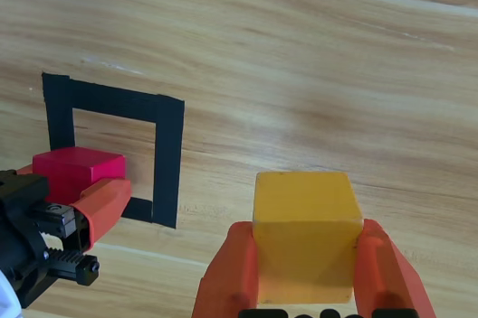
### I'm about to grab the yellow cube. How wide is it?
roughly 3.7 centimeters

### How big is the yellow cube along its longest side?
Approximately 5.3 centimeters.

